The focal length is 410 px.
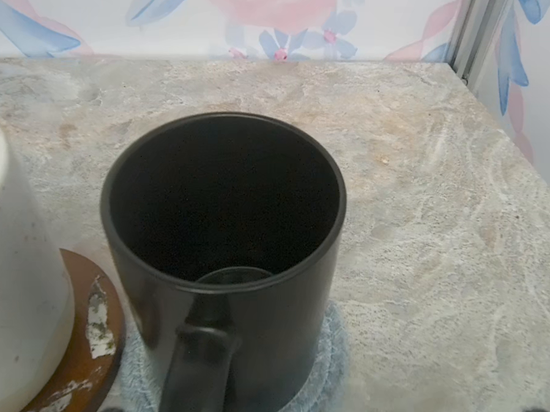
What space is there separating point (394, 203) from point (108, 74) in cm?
27.0

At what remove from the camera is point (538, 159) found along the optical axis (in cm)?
38.5

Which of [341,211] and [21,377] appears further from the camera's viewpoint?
[21,377]

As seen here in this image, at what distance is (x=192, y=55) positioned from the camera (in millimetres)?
449

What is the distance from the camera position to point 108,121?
337mm

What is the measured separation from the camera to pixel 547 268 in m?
0.25

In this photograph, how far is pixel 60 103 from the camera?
1.147 ft

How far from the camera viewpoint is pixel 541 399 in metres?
0.20

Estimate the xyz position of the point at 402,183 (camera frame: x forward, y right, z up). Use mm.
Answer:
(302, 96, 16)

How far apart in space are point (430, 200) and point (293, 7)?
254 mm

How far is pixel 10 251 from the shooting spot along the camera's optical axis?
13.9cm

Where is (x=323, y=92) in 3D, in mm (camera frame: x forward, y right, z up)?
(383, 47, 100)

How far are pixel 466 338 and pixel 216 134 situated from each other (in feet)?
0.55

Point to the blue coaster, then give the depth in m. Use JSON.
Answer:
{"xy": [326, 370], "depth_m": 0.200}

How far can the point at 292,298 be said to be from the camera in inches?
4.91

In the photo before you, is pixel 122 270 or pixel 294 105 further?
pixel 294 105

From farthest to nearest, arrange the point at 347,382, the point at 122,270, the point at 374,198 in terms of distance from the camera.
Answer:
the point at 374,198, the point at 347,382, the point at 122,270

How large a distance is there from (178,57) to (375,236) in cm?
29.8
